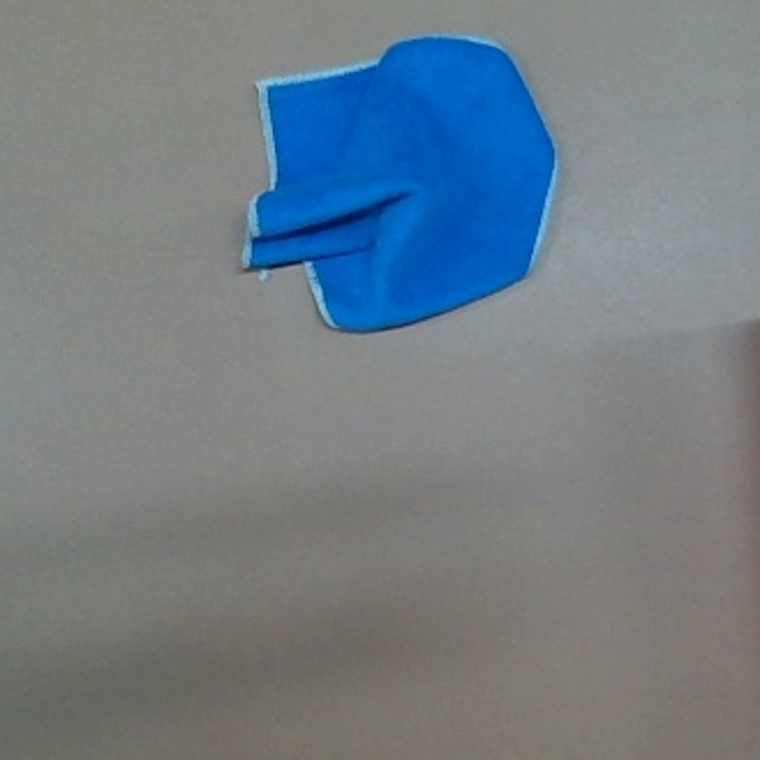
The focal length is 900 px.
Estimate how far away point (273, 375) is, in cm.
63.2
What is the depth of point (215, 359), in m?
0.63
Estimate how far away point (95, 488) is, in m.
0.64
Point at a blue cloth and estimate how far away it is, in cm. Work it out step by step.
Position in the image: (410, 158)
Edges: (250, 226), (550, 141)
Span in the image = √((550 − 250)² + (226 − 141)²) = 312 px
Actual span ≈ 21.1 cm
Distance from the camera = focal length × actual span / span in the image = 900 × 21.1 / 312 = 60.9 cm
